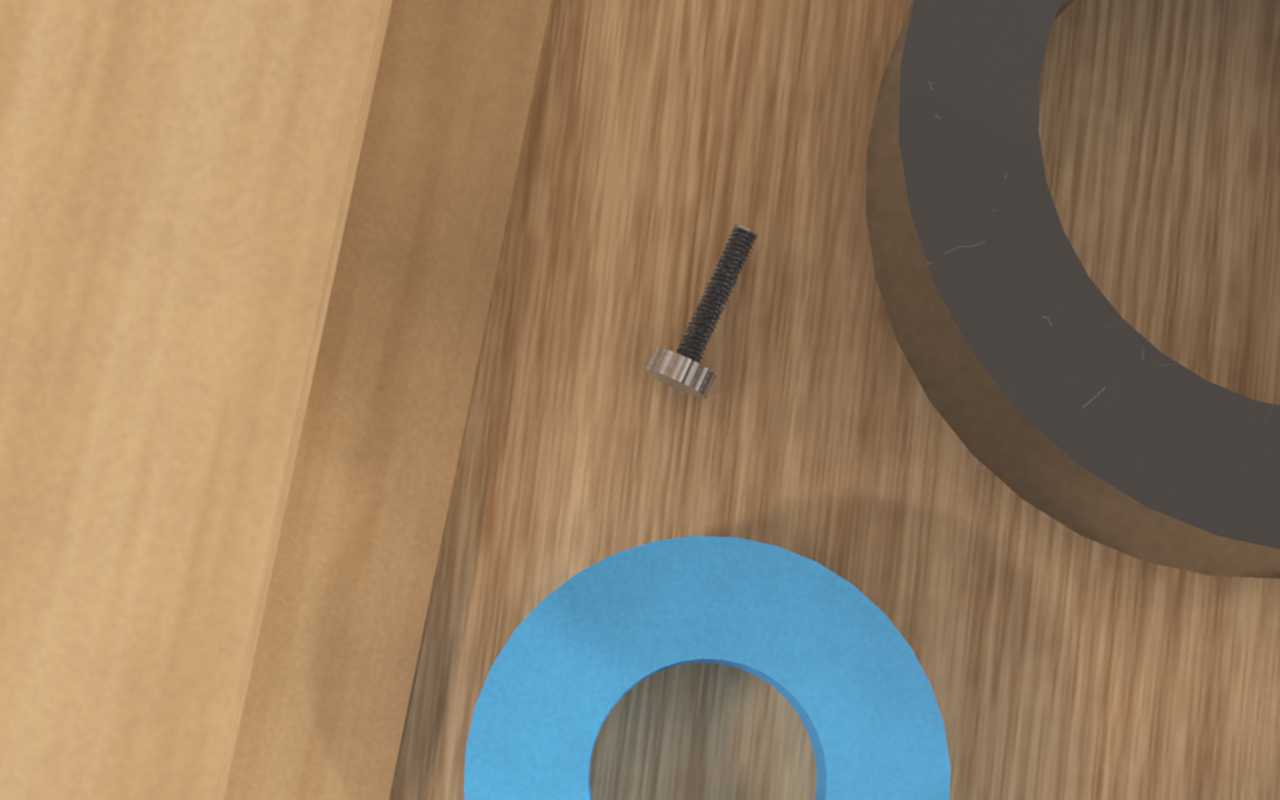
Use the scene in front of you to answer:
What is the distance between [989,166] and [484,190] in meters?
0.079

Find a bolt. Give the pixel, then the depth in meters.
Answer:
(703, 322), 0.380 meters

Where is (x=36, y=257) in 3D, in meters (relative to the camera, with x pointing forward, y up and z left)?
(0.216, 0.011, 0.049)

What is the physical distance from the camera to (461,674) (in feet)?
1.246

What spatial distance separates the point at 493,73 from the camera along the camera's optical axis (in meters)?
0.386

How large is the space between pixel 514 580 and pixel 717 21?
0.087 m

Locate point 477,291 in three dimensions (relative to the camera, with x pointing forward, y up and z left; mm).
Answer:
(382, 15, 23)

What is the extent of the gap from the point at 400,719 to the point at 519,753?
0.074 feet

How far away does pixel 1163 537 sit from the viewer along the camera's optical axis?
354 mm

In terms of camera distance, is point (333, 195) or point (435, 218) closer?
point (333, 195)

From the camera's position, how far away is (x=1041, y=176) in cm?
34.0

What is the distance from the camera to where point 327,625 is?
0.375 meters

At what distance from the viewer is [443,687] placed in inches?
14.95

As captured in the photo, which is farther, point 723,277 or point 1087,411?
point 723,277

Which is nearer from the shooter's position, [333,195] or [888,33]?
[333,195]

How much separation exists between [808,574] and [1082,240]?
67 mm

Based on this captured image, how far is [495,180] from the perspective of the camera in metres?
0.384

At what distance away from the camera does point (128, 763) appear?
21.1 cm
